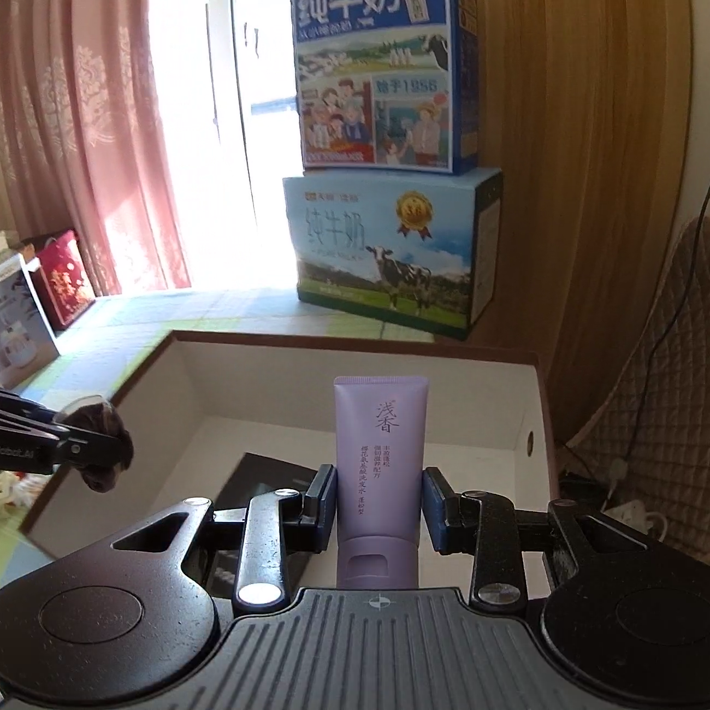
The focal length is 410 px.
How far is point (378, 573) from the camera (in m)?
0.112
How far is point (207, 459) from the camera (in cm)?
38.2
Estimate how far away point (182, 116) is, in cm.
117.4
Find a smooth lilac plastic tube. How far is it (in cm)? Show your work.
Location: (379, 437)
Edges: (338, 482), (420, 482)
Size in pixels = 420 − 338 = 82 px
Actual size ≈ 2.5 cm
Distance from the camera = focal length × actual size ÷ size in pixels = 410 × 2.5 ÷ 82 = 12.5 cm
